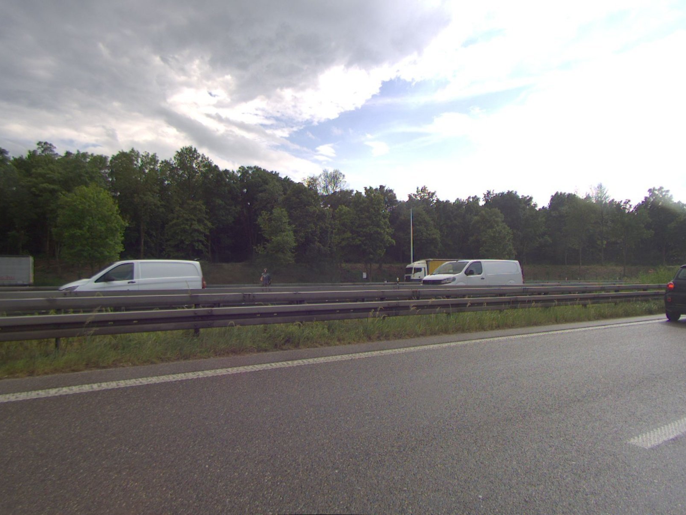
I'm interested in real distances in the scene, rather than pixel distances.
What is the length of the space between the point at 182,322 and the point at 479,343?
516 cm

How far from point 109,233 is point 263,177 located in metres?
41.2

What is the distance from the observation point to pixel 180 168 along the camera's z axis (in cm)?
7261

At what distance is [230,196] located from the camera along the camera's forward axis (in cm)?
7111

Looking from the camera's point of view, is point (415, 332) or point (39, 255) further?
point (39, 255)

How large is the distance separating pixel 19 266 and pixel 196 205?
80.8 feet

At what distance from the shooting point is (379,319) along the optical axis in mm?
8589

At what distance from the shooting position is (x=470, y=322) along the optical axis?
9796 mm

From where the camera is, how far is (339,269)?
73.8 metres

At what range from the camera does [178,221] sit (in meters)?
60.4

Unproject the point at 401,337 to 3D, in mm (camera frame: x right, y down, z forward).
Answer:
(1176, 1548, 8603)

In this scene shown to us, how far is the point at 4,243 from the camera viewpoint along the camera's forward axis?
215ft

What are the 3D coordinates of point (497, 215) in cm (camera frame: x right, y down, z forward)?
(2770, -731, 7721)

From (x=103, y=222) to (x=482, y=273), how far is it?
93.8 feet

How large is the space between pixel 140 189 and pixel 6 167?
16675 mm

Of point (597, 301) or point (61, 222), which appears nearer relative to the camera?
point (597, 301)

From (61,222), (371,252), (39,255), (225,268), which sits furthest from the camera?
(39,255)

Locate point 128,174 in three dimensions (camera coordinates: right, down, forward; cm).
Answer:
(-3124, -1171, 6031)

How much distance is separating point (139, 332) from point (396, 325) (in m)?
4.84

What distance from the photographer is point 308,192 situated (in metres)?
62.4

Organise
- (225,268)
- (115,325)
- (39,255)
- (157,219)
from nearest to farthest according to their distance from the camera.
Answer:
(115,325)
(225,268)
(39,255)
(157,219)

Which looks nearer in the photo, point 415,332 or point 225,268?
point 415,332

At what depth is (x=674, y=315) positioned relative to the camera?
492 inches
